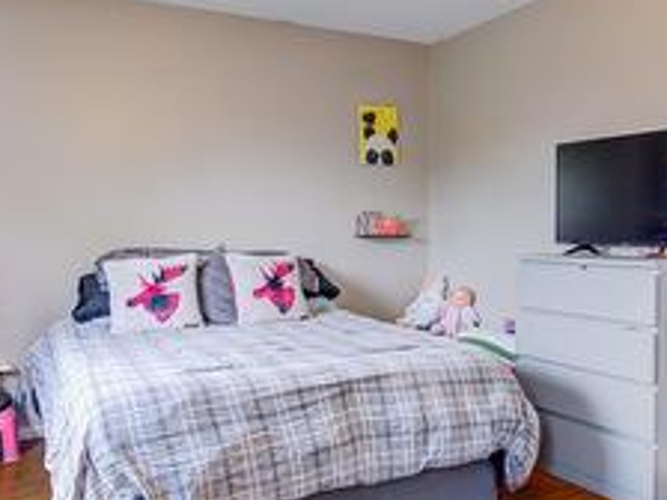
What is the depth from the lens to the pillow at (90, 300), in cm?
355.1
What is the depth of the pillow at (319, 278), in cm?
409.8
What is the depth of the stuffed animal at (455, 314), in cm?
402.0
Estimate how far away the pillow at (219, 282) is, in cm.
369.8
